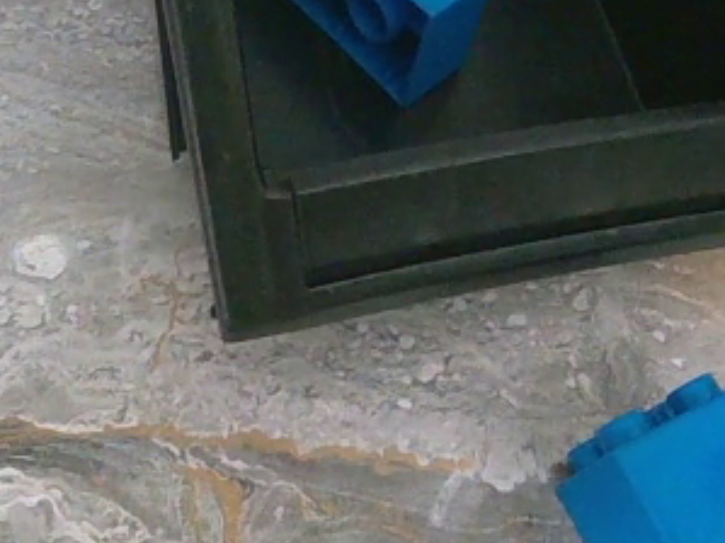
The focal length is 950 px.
Query: How far away does the black bin seen at (517, 209) sit from the point where this was shot?
Result: It's 17.1 centimeters away.
Query: Not the pixel distance, the real one: how far is the black bin seen at (517, 209) from the point at (163, 350)?
Result: It comes to 7.5 centimeters.
Query: Distance of the point at (556, 76) relative to the point at (185, 347)?
Result: Roughly 10.9 centimeters in a straight line.
Query: What's the depth of the point at (185, 347) in this frame?
Result: The point at (185, 347) sits about 19.1 centimeters away.
Query: Depth reading at the point at (556, 76)?
Result: The point at (556, 76) sits about 23.0 centimeters away.
Query: Which object has the greater depth, the point at (163, 350) or the point at (306, 279)?
Result: It would be the point at (163, 350).
Query: The point at (110, 212) — depth?
Result: Maybe 20.2 centimeters.
